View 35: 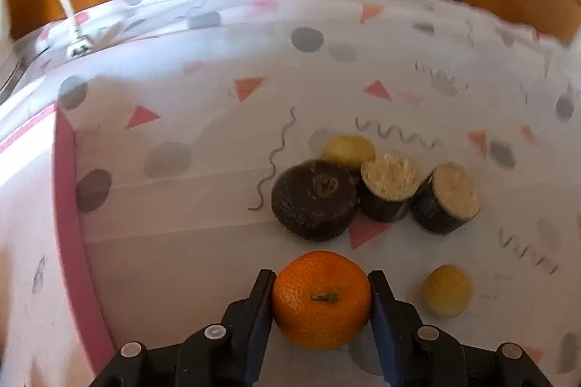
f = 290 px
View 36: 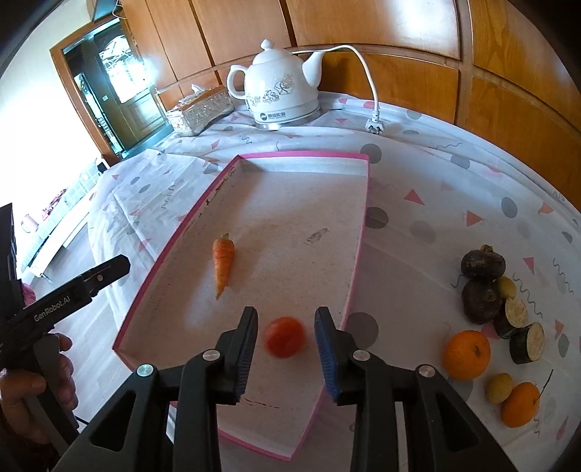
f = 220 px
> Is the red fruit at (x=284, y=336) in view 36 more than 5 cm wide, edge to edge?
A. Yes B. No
B
